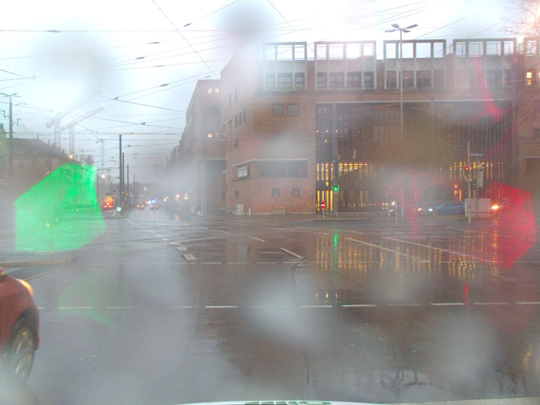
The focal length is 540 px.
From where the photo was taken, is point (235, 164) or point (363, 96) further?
point (235, 164)

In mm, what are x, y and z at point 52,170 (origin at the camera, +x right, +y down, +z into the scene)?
(-4316, -613, 10753)

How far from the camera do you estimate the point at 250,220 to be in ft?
220

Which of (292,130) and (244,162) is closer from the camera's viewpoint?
(292,130)

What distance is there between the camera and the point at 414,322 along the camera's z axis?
136 ft

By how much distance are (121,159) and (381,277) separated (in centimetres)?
2960

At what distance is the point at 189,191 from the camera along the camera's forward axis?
258ft

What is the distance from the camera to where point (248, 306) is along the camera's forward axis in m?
7.89

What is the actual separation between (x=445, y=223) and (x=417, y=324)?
9543 mm

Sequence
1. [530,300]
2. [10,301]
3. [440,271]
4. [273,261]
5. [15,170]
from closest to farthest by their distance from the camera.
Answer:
[10,301] < [530,300] < [15,170] < [273,261] < [440,271]

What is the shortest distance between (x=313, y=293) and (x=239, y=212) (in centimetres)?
6372

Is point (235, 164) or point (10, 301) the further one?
point (235, 164)

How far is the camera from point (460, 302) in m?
8.47

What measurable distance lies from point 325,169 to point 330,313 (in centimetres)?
5958

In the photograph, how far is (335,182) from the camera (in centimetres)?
5880

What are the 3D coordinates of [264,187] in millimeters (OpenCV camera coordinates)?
(-663, -1800, 66765)

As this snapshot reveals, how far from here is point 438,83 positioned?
69652 mm

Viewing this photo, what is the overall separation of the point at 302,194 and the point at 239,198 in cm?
1121

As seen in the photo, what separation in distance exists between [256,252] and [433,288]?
30.4 m

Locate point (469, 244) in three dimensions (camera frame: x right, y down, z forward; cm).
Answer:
(1175, 234, 3224)

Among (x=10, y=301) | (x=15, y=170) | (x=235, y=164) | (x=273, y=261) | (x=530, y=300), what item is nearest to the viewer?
(x=10, y=301)

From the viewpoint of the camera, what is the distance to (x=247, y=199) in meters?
70.0

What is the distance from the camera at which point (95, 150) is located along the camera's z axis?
36.3 feet
